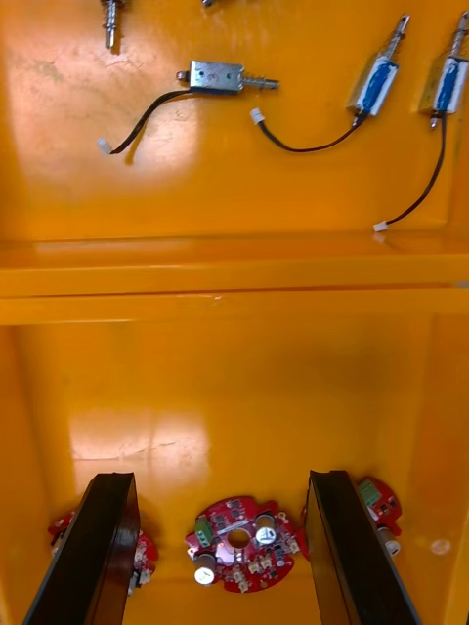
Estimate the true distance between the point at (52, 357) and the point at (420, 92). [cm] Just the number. 29.8
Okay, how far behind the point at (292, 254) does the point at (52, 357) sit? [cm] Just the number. 7.1
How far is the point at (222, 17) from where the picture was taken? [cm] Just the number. 21.6
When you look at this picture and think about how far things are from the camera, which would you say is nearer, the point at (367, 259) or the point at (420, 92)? point at (367, 259)
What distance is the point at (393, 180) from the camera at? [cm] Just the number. 24.5
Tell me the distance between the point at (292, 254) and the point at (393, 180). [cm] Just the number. 9.9
